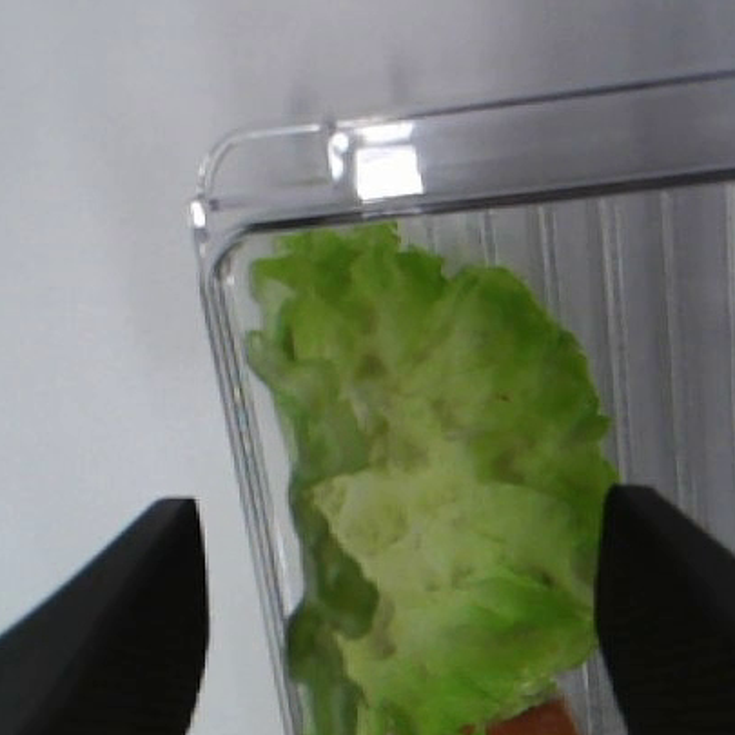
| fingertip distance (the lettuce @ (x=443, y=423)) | 4.6 centimeters |
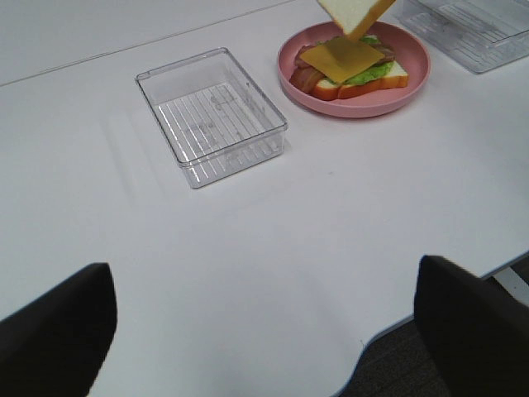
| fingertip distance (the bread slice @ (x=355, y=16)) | 43.3 centimeters |
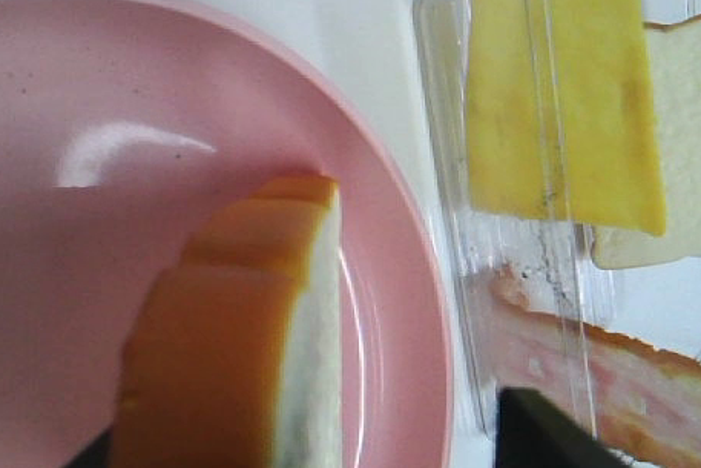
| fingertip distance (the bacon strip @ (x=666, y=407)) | 15.6 centimeters |
